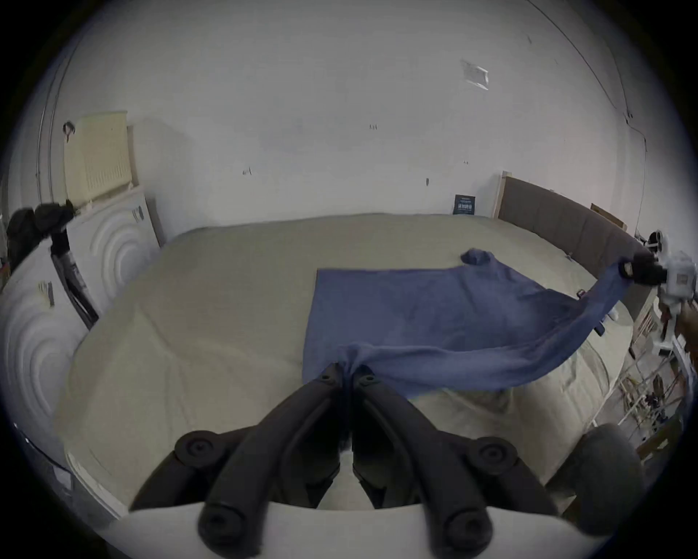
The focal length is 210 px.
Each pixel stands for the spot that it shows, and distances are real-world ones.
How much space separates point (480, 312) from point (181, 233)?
1.430m

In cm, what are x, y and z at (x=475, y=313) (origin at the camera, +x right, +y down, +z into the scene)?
(27.2, 7.2, 39.0)

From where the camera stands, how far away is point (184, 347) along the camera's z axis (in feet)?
1.008

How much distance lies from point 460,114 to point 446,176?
415 millimetres

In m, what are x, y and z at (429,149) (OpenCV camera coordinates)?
(0.447, -0.727, 0.945)

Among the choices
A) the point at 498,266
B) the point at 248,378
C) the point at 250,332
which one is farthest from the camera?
the point at 498,266

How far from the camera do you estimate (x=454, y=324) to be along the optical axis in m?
0.369

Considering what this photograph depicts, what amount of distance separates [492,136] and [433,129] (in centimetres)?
48.3

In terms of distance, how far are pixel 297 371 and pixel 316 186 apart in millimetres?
917

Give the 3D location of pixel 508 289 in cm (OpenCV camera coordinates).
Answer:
(43.5, 2.4, 45.7)

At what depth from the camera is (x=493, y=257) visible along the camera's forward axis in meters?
0.544

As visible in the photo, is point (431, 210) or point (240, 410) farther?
point (431, 210)

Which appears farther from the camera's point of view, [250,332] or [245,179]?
[245,179]

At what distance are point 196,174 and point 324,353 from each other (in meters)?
1.112

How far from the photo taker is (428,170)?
1.011m

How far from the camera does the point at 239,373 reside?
0.934ft

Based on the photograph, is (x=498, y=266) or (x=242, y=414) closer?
(x=242, y=414)

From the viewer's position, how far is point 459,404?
0.824 feet

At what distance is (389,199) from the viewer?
1.076m

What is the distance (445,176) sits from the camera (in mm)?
1044

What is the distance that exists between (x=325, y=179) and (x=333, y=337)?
0.864 m

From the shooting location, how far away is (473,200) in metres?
1.154

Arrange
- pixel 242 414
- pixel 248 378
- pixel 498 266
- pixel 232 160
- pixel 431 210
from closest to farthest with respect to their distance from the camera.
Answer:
pixel 242 414
pixel 248 378
pixel 498 266
pixel 232 160
pixel 431 210
